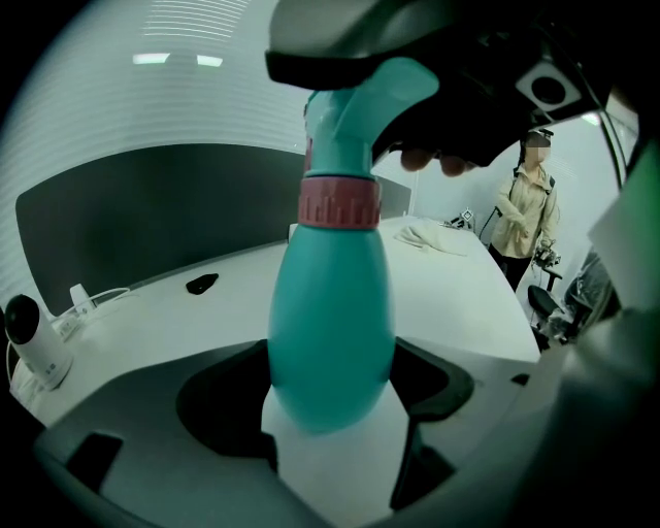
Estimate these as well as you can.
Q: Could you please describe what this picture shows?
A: A teal spray bottle with a dark red collar is held up close to the camera in front of a white table, with a person in a pale jacket standing in the background.
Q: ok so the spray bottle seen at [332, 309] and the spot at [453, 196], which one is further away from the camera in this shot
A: spot at [453, 196]
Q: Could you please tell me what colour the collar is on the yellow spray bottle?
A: The bottle is teal, with a dark red collar.
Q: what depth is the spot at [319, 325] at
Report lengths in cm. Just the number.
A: 5.2
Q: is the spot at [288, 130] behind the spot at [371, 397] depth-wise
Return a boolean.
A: true
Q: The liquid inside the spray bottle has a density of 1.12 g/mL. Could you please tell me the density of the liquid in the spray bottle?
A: 1.12 g/mL
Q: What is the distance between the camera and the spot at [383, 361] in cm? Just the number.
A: 6.1
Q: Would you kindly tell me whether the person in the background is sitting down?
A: No, the person is standing.
